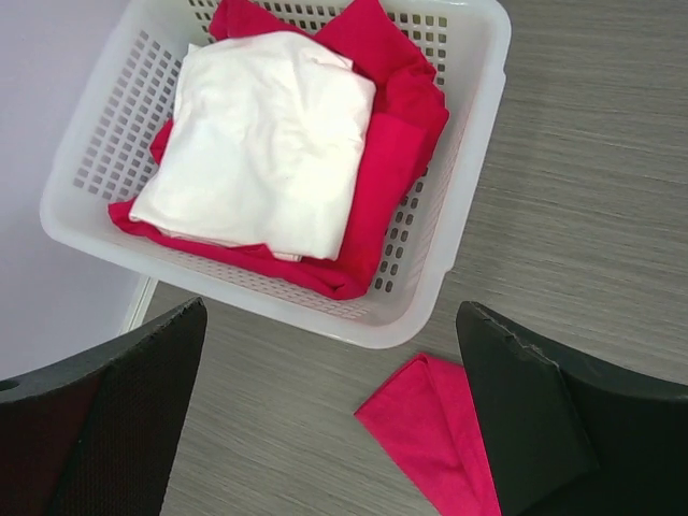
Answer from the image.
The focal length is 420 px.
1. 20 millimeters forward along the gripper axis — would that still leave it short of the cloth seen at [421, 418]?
Yes.
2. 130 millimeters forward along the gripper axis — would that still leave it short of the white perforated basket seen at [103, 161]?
Yes.
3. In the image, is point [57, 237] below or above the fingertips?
Above.
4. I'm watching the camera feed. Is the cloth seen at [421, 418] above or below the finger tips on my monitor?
Below.
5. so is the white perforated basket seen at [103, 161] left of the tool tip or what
Yes.
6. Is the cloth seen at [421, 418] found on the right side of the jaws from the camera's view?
Yes.
